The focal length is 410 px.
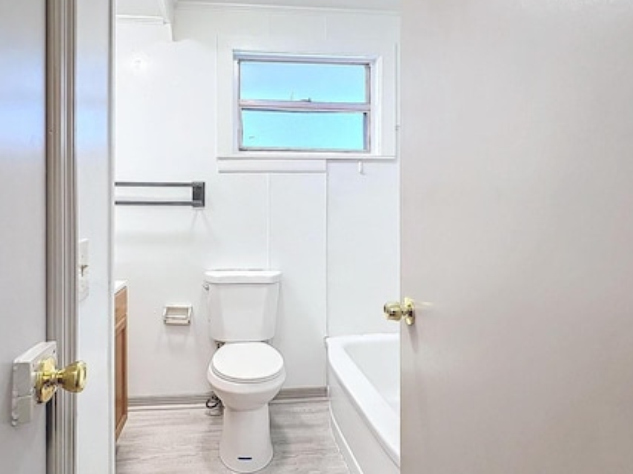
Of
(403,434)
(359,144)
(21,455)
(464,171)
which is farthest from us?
(359,144)

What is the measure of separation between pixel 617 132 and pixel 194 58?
7.13ft

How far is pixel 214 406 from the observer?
2272mm

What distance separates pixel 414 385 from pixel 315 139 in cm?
173

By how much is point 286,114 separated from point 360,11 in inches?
29.0

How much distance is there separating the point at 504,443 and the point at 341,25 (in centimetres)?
230

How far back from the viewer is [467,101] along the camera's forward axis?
848 mm

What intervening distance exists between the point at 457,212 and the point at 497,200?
128mm

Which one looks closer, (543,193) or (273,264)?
(543,193)

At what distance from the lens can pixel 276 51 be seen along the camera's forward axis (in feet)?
7.64

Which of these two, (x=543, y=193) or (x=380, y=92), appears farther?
(x=380, y=92)

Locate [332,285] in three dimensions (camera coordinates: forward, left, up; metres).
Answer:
(2.48, -0.08, -0.28)

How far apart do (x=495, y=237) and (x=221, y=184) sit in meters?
1.78

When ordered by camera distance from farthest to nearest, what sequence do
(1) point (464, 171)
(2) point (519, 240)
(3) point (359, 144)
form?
(3) point (359, 144) > (1) point (464, 171) > (2) point (519, 240)

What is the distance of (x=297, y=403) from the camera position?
2.44 m

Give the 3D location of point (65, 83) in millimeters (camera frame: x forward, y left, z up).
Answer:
(648, 443, 271)

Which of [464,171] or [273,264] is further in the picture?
[273,264]

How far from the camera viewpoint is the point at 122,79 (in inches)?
83.8

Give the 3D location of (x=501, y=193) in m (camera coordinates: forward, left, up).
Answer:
(0.76, -0.32, 0.08)

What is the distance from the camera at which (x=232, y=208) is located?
232 cm

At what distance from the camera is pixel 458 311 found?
2.95 feet

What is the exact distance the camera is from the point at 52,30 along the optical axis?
2.03 ft

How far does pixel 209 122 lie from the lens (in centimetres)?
227
